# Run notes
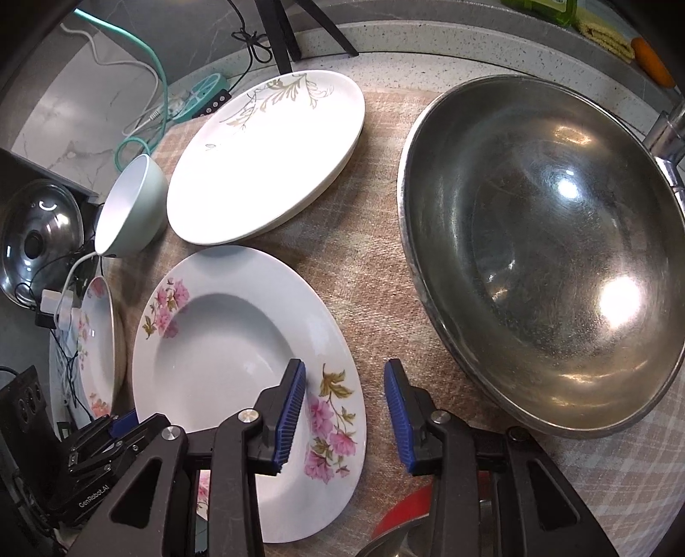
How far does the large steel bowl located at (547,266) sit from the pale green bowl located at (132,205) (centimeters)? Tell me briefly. Roughly 28.9cm.
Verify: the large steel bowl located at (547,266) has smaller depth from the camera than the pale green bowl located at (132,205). yes
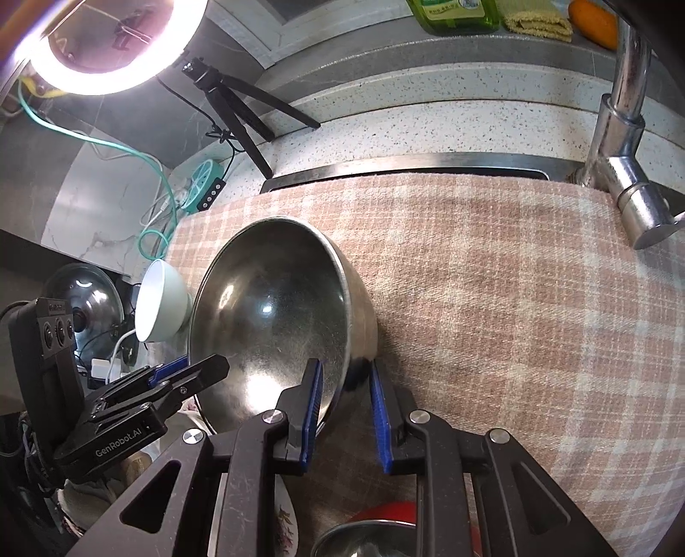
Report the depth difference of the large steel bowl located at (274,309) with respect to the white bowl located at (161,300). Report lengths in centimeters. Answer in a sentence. My estimate is -6.6cm.
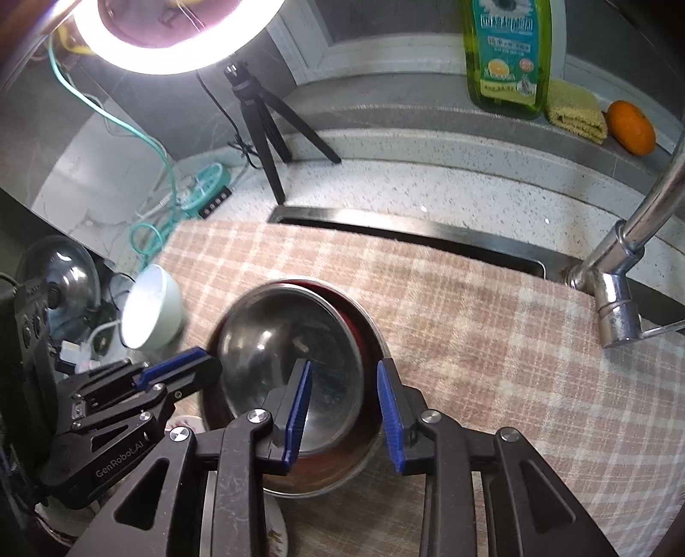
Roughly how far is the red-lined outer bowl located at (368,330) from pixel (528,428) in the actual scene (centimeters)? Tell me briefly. Just about 15.5cm.
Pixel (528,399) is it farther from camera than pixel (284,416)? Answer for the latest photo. yes
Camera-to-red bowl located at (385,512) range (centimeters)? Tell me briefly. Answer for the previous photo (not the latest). Estimated at 11.3cm.
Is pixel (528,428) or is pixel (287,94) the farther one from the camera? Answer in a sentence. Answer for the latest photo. Pixel (287,94) is more distant.
